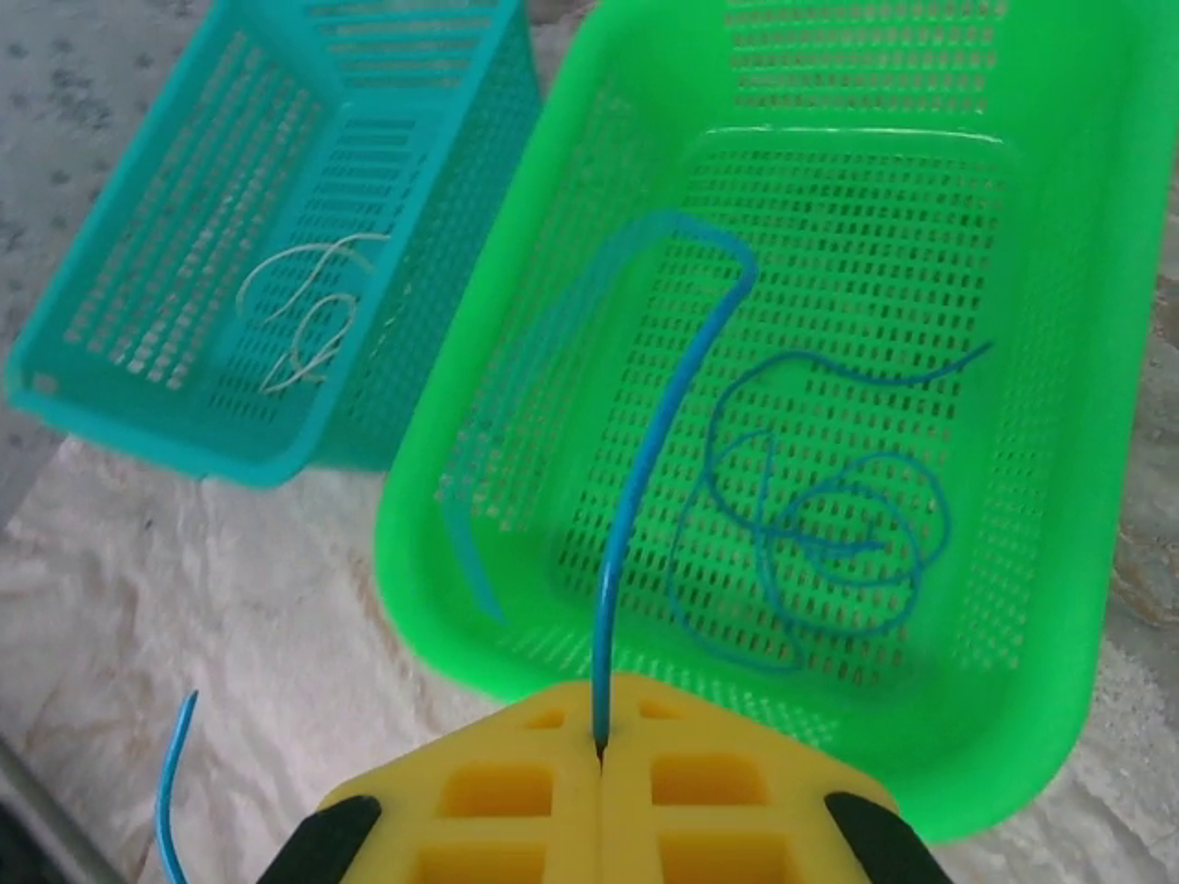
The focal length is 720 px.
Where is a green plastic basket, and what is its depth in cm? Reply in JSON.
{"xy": [940, 174], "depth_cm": 37.7}
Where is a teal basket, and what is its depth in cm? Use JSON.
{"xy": [321, 120], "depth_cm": 56.7}
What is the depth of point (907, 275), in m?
0.366
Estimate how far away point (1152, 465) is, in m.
0.303
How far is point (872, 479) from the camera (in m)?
0.334
